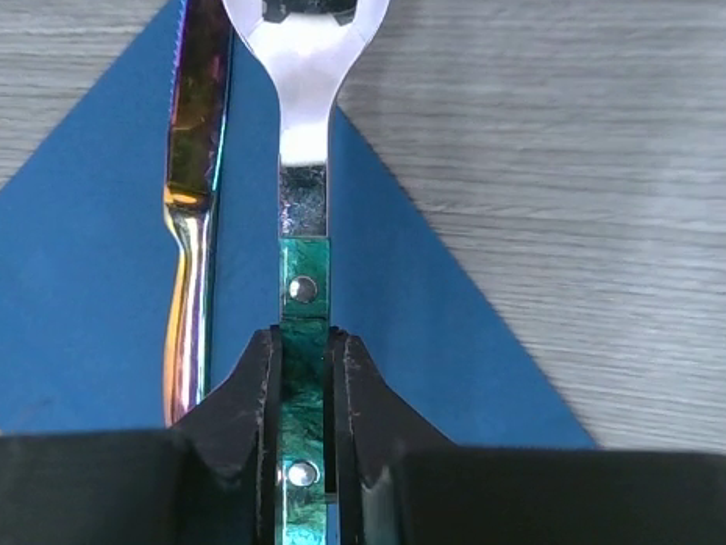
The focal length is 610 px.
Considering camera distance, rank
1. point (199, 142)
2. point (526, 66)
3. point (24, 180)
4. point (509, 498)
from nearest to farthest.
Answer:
point (509, 498) → point (526, 66) → point (199, 142) → point (24, 180)

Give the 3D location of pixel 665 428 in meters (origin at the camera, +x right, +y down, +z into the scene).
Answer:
(0.093, 0.048, 0.192)

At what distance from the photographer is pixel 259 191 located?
7.85 inches

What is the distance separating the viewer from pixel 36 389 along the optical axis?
240mm

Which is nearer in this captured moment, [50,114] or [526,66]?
[526,66]

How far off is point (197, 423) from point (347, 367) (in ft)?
0.12

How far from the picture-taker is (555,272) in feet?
0.61

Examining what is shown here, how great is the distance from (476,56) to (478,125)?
1.9 centimetres

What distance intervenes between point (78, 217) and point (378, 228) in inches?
4.35

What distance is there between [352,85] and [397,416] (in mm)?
121

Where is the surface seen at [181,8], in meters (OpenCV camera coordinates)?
(-0.057, -0.082, 0.188)

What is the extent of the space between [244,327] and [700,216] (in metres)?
0.14

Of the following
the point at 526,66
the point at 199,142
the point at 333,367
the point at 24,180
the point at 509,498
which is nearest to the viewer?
the point at 509,498

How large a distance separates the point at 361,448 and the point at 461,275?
0.12 m

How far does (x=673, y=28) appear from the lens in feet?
0.54

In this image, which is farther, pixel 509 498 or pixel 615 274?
pixel 615 274

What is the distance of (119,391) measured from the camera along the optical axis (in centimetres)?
23.2

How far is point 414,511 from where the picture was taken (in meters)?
0.04

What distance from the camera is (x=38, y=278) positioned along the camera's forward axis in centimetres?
22.7

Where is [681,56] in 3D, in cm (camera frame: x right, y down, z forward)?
(8.4, -5.7, 16.7)

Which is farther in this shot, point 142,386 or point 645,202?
point 142,386

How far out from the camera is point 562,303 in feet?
0.62

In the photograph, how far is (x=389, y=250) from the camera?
19.6cm
